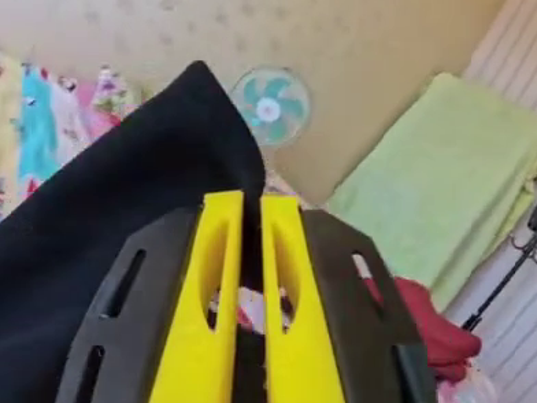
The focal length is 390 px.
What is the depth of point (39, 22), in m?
1.394
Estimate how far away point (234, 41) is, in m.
1.886
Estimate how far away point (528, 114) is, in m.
2.345
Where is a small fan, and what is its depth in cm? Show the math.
Location: (273, 103)
Opposite edges: (254, 68), (295, 136)
Apparent size = √((295 − 254)² + (136 − 68)²) = 79 px
True size ≈ 39.2 cm
Depth = focal length × true size / apparent size = 390 × 39.2 / 79 = 193.5 cm
